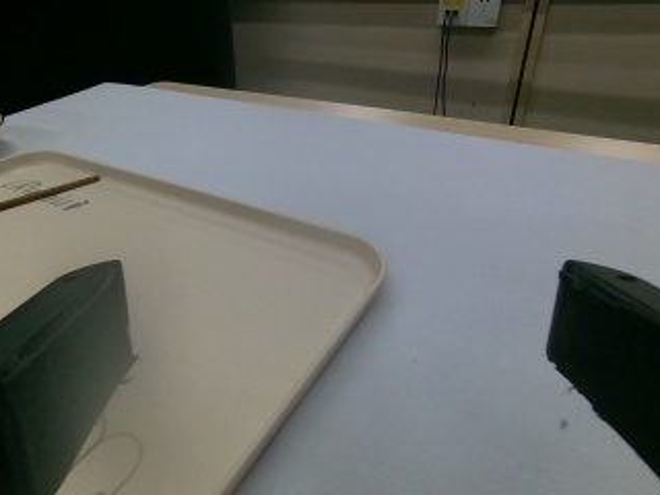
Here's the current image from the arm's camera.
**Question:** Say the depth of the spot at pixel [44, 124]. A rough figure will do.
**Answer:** 50 cm.

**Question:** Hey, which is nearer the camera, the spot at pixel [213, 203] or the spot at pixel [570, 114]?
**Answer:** The spot at pixel [213, 203].

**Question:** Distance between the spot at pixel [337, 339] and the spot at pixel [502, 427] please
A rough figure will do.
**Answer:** 8 cm.

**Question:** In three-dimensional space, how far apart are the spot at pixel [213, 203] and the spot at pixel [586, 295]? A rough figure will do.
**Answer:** 27 cm.

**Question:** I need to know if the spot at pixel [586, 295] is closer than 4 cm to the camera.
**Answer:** No.

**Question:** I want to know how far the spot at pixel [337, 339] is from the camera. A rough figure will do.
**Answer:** 21 cm.

